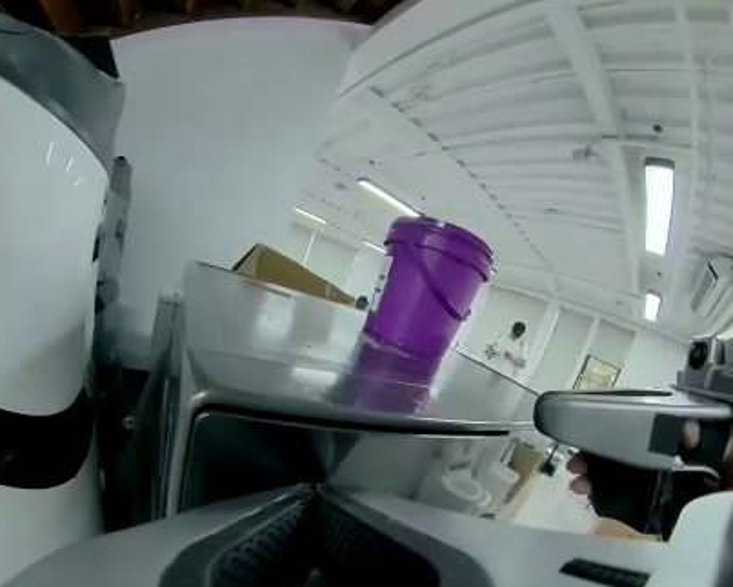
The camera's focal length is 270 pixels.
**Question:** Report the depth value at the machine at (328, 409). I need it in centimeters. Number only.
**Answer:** 10.6

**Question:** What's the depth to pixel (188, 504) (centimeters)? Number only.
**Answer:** 7.5

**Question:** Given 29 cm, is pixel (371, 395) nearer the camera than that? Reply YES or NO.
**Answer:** YES

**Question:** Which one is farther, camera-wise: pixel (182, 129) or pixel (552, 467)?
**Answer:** pixel (182, 129)

